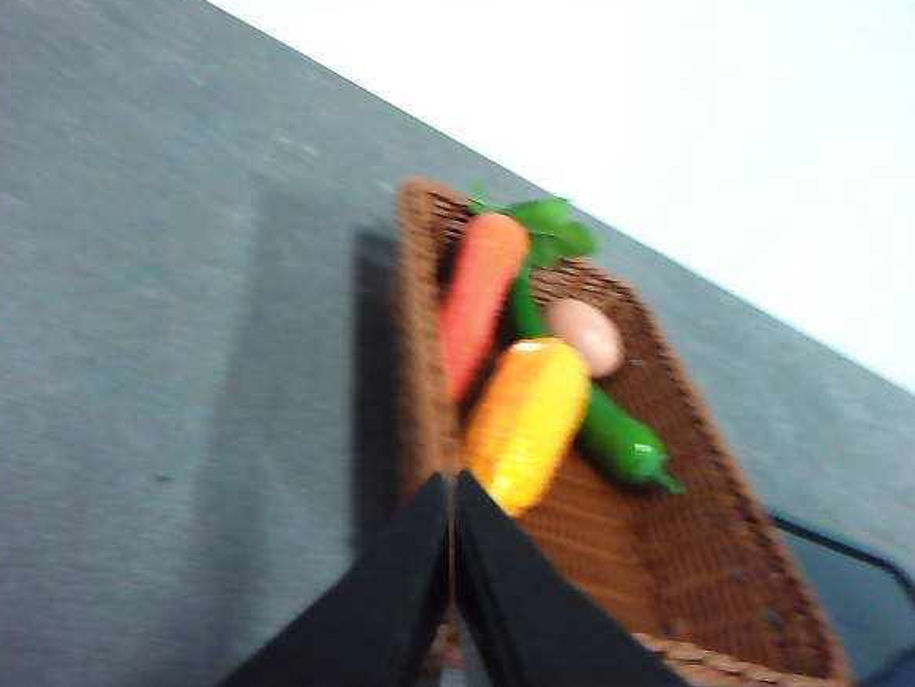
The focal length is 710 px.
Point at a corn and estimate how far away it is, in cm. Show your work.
Position in the image: (529, 411)
Edges: (480, 400), (570, 445)
Span in pixels = sqrt((570 - 480)**2 + (445 - 400)**2) = 101 px
Physical span ~ 4.7 cm
Distance = focal length * physical span / span in pixels = 710 * 4.7 / 101 = 33.0 cm
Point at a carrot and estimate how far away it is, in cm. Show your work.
Position in the image: (494, 239)
Edges: (447, 294), (497, 314)
Span in pixels = sqrt((497 - 447)**2 + (314 - 294)**2) = 54 px
Physical span ~ 2.9 cm
Distance = focal length * physical span / span in pixels = 710 * 2.9 / 54 = 38.1 cm
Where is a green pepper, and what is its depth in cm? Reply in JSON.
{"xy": [620, 444], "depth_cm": 38.1}
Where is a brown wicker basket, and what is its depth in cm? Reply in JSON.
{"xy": [694, 570], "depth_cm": 34.5}
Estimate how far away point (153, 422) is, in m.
0.275
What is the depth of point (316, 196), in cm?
49.1
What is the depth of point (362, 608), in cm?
7.9
